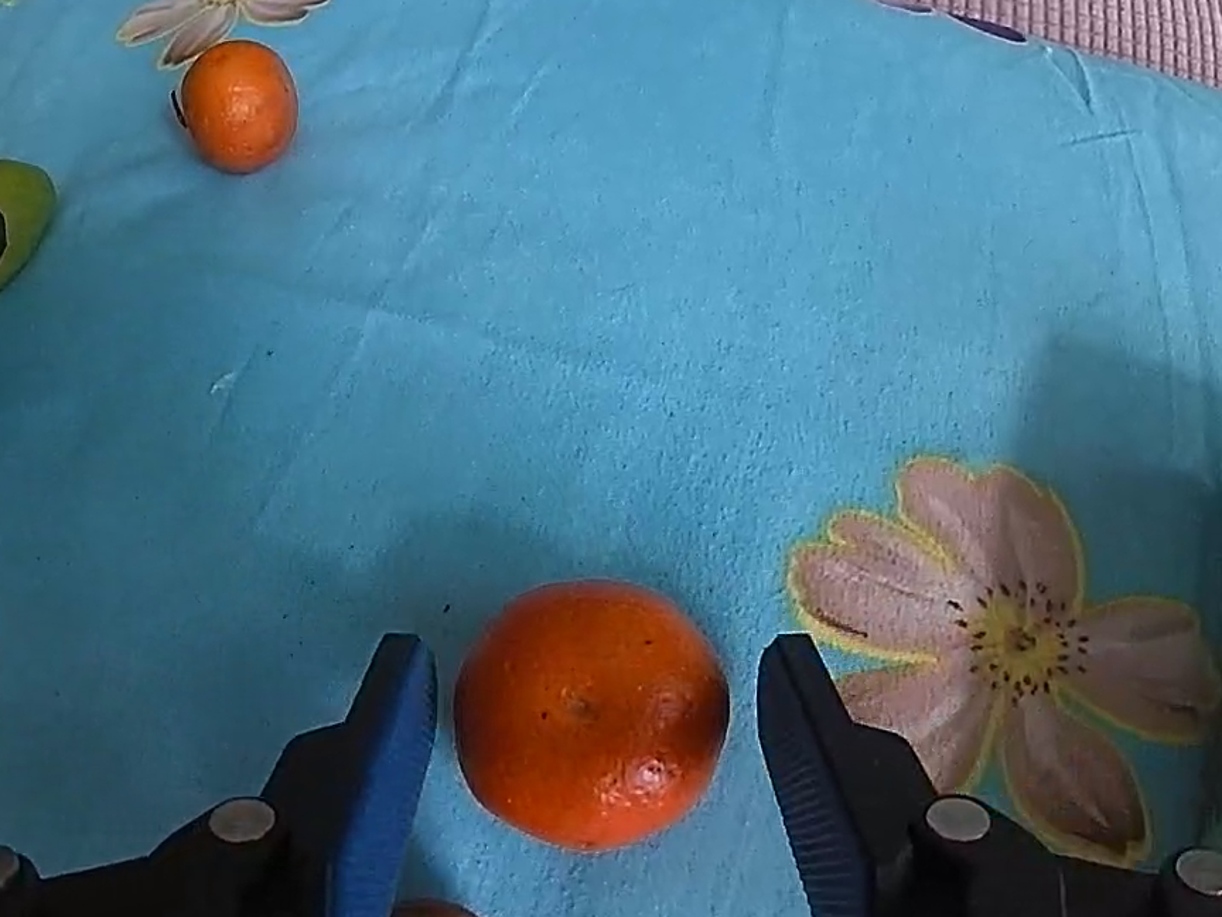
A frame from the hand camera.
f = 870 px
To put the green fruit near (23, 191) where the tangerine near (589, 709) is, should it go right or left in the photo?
right
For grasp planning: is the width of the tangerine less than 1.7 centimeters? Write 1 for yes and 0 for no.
0
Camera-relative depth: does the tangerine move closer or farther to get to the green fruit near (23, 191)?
farther
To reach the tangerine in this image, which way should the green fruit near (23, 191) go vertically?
down
